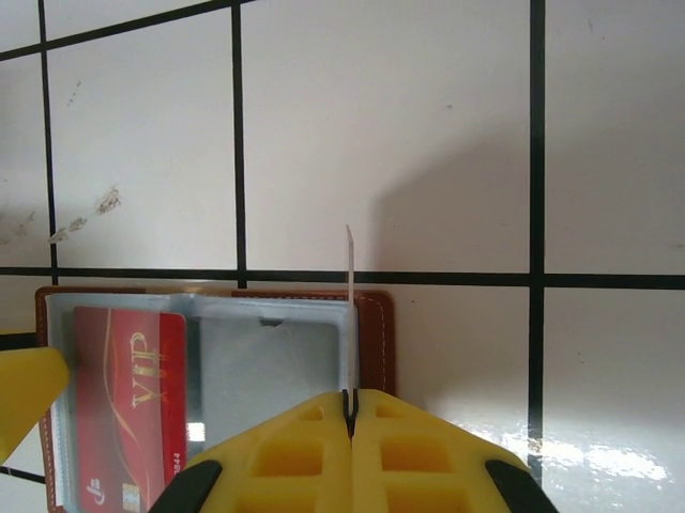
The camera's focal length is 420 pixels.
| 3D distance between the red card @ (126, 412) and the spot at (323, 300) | 9.4 centimetres |
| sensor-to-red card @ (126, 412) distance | 16.3 centimetres |
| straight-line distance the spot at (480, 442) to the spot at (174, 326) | 12.0 centimetres |
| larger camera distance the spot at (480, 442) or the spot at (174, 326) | the spot at (174, 326) |
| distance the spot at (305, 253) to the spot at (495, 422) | 8.1 centimetres |
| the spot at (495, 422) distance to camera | 12.9 centimetres |
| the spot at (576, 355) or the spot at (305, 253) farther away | the spot at (305, 253) |
